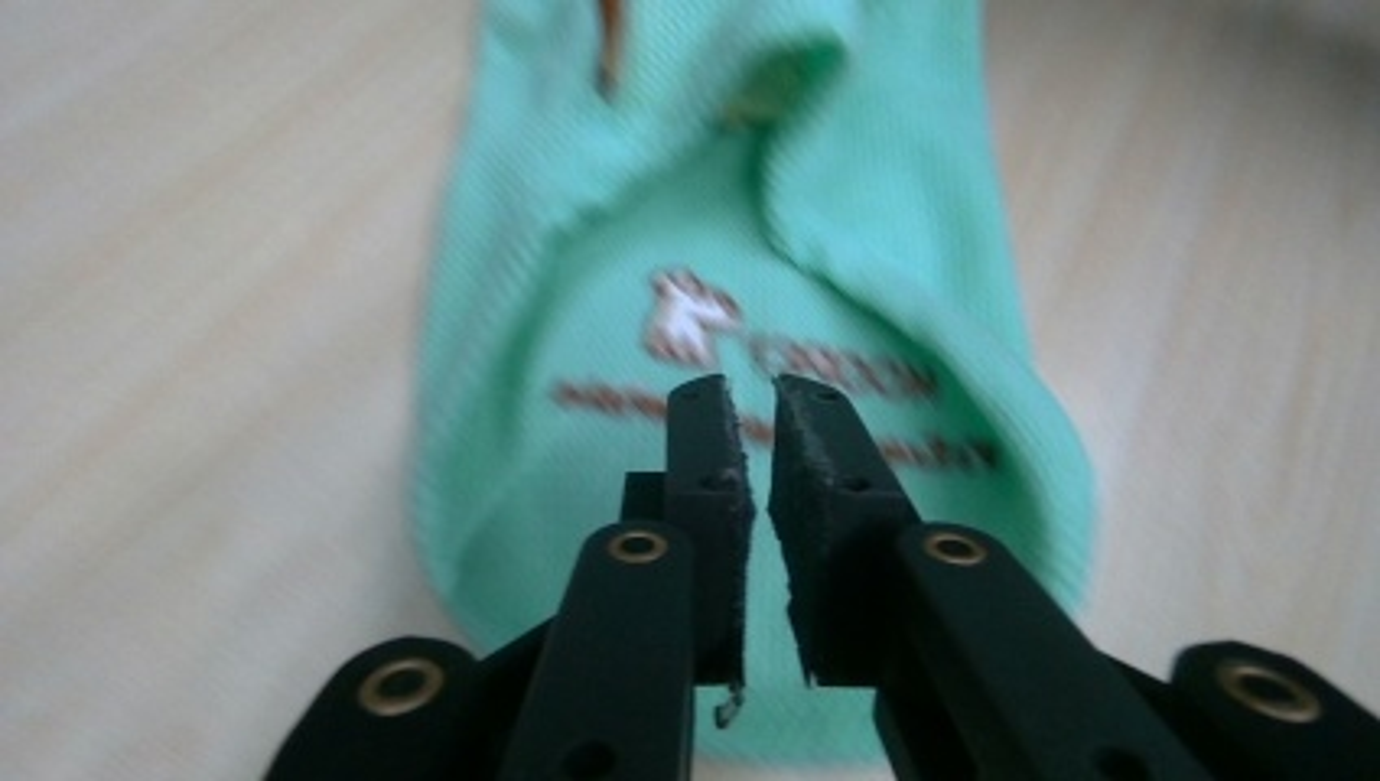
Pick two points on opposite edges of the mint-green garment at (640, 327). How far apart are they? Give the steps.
Real span: about 14.0 cm
Opposite edges: (427, 327), (1023, 327)
Span in pixels = 1023 - 427 = 596 px
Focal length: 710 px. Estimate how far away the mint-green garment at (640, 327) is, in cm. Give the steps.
Distance from the camera = focal length * real span / span in pixels = 710 * 14.0 / 596 = 16.7 cm
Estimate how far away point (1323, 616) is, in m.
0.155
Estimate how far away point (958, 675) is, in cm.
5.4
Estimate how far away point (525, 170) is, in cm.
16.9
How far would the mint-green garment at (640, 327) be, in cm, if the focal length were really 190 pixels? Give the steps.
Distance from the camera = focal length * real span / span in pixels = 190 * 14.0 / 596 = 4.5 cm
